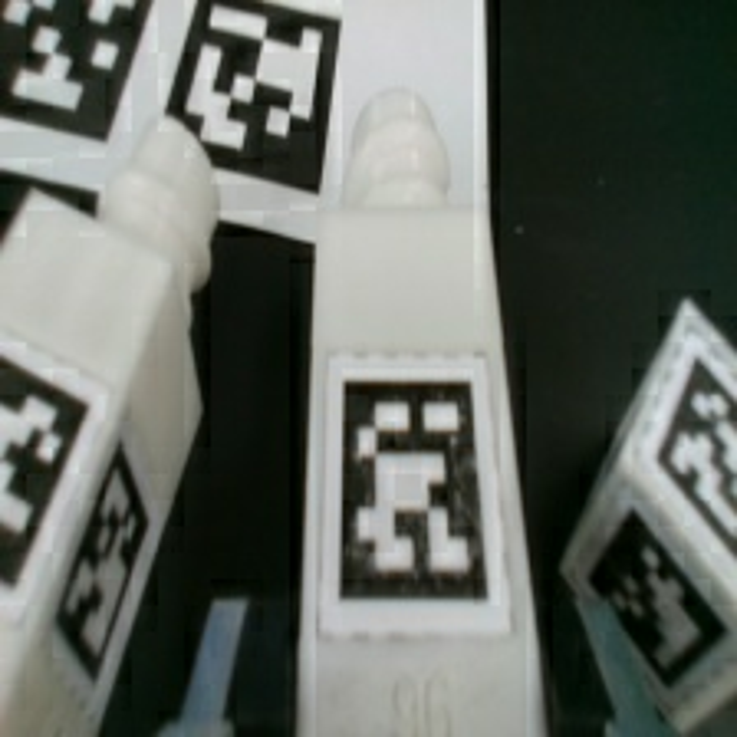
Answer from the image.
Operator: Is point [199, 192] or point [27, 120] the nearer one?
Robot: Point [199, 192] is nearer the lens.
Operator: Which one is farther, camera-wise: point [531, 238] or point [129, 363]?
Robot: Farther: point [531, 238]
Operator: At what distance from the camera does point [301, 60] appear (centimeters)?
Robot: It's 16.7 centimetres away.
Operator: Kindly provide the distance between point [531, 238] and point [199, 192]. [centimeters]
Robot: About 9.2 centimetres, straight-line.
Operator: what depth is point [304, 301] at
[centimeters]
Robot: The depth is 13.6 centimetres.
